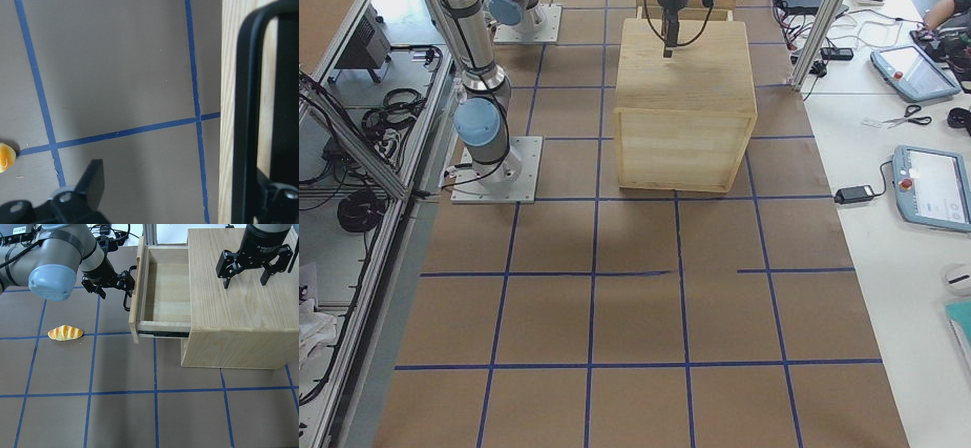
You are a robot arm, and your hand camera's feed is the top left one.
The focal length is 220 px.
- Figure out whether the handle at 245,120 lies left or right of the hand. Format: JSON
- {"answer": "right"}
